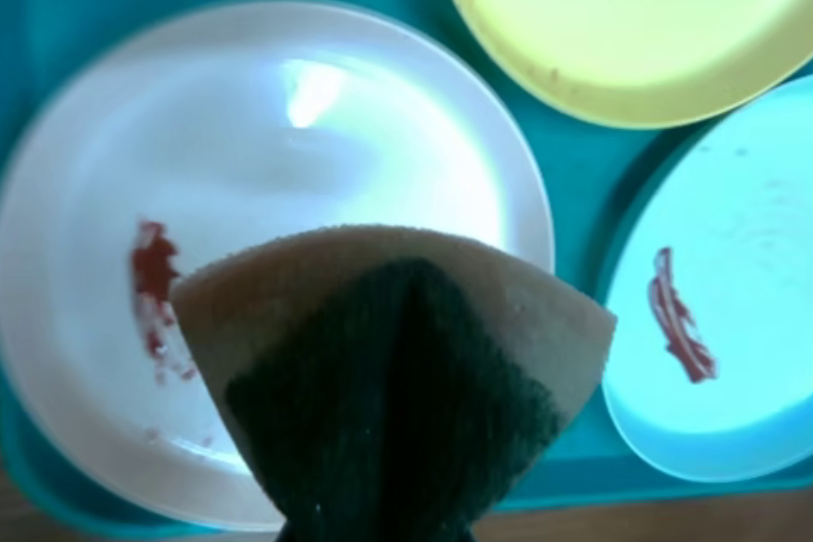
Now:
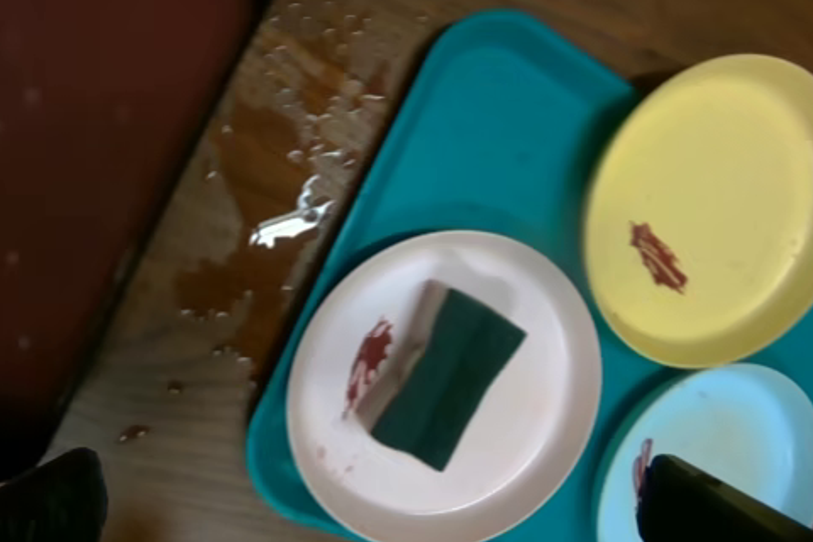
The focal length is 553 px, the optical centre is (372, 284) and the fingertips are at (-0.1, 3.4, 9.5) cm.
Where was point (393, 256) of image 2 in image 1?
[92, 91]
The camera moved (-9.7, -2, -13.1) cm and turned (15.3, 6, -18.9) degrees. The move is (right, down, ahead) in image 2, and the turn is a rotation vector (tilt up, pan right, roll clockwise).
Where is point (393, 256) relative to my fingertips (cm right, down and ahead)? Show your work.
Same point in image 1: (92, 91)
Lens distortion: small
Without the rotation = (92, 91) rotated by (-15.3, -6, 18.9) degrees = (95, 152)
Disparity in x = 95 − 393 = -298 px
Pixels from centre = 95 − 372 = -277 px
Depth = (focal length × move right − pixels from centre × move ahead) / disparity = (553 × (-9.7) − (-277) × (-13.1)) / (-298) = (-5364.1 − 3628.7) / (-298) = -8992.8 / (-298) = 30.2 cm
Right of the camera = (x − centre x) × depth / focal length = (393 − 372) × 30.2 / 553 = 1.1 cm
Down from the camera = (y − centre y) × depth / focal length = (256 − 284) × 30.2 / 553 = -1.5 cm
Offset = (right, down, depth) − fingertips = (1.1, -1.5, 30.2) − (-0.1, 3.4, 9.5) = (1.2, -4.9, 20.7) cm
Between the fingers? no
